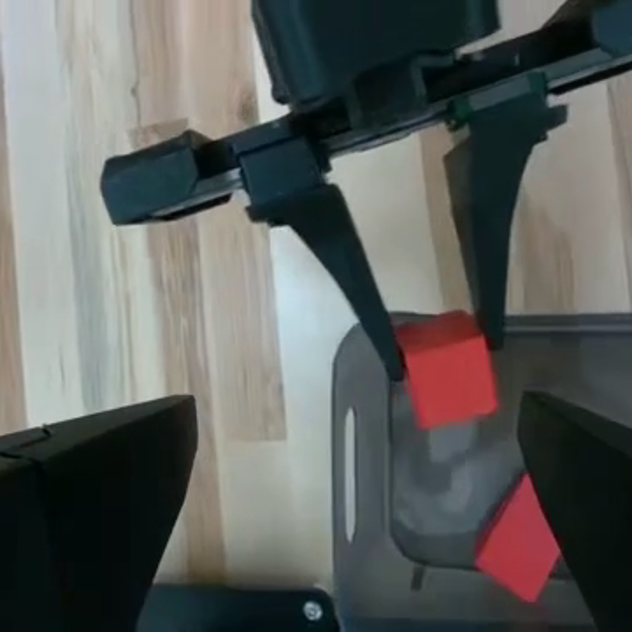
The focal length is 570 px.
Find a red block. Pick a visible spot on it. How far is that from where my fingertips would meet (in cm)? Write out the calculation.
Where the fingertips would meet: at (357, 421), depth ≈ 11.0 cm
Red block: at (452, 388), depth ≈ 19.9 cm
Ahead = object depth - fingertip depth = 19.9 - 11.0 = 8.9 cm
Right of the fingertips ≈ 4.2 cm
Down from the fingertips ≈ 0.4 cm
Straight-line distance = sqrt(ahead^2 + right^2 + down^2) = sqrt(8.9^2 + 4.2^2 + 0.4^2) = 9.8 cm
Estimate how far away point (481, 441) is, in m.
0.285
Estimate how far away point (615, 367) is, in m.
0.269
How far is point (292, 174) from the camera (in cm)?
17.4
